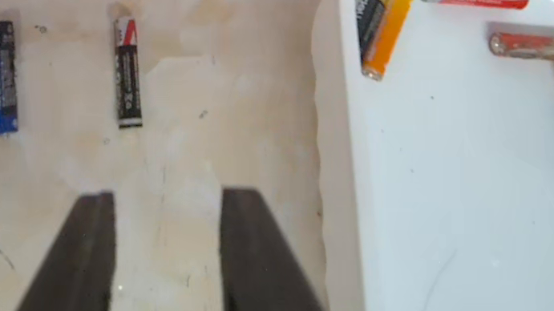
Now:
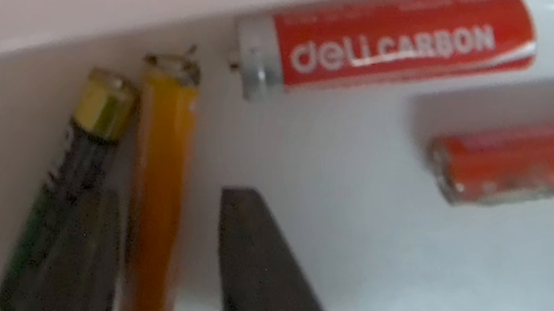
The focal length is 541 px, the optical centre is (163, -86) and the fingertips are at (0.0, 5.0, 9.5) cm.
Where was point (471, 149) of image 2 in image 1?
[507, 34]
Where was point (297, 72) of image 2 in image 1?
out of view
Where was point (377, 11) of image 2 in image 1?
out of view
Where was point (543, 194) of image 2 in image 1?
[531, 55]
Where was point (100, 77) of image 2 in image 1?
out of view
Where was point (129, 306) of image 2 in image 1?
[374, 66]
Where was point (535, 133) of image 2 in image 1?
[530, 34]
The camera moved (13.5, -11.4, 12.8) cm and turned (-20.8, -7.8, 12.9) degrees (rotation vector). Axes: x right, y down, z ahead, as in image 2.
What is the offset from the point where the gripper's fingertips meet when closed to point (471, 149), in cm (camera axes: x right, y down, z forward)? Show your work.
Match in image 1: (507, 34)
Lens distortion: small
With the camera's turn undone = (507, 34) rotated by (20.8, 7.8, -12.9) degrees = (624, -260)
Parallax in y = -260 - 149 = -409 px
Pixels from centre = -260 - (-86) = -174 px
Depth = (focal length * move down - pixels from centre * move ahead) / parallax = (541 * (-11.4) - (-174) * 12.8) / (-409) = (-6167.4 - (-2227.2)) / (-409) = -3940.2 / (-409) = 9.6 cm
Right of the camera: about 5.5 cm
Down from the camera: about 3.9 cm
From the fingertips = (right, down, depth) - fingertips = (5.5, 3.9, 9.6) - (0.0, 5.0, 9.5) = (5.5, -1.1, 0.1) cm
Would the fingertips close on that exact spot? no
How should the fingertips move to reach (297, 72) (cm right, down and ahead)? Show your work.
Match in image 1: out of view, so can't triangulate
Depth by eye: about 9.5 cm
Right of the camera: about 2.4 cm
Down from the camera: about 2.6 cm
From the fingertips = (right, down, depth) - fingertips = (2.4, 2.6, 9.5) - (0.0, 5.0, 9.5) = (2.4, -2.4, 0.0) cm
Would the fingertips close on that exact spot? no
